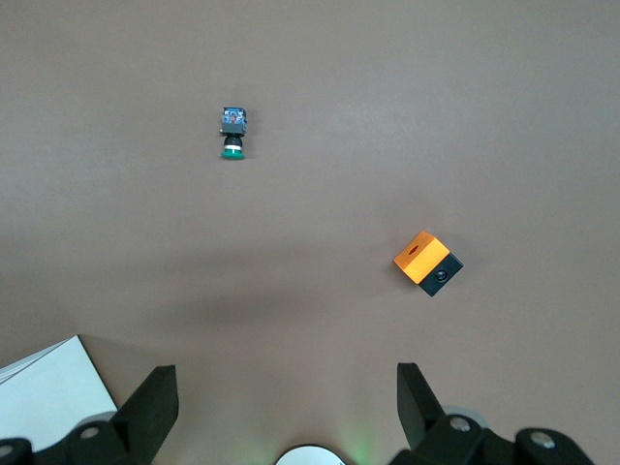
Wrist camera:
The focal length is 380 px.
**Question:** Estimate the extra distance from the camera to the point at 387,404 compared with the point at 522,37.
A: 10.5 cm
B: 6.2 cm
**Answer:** A

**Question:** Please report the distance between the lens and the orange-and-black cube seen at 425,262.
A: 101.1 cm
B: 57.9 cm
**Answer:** B

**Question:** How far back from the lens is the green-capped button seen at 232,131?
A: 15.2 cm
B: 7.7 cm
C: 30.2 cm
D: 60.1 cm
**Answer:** D

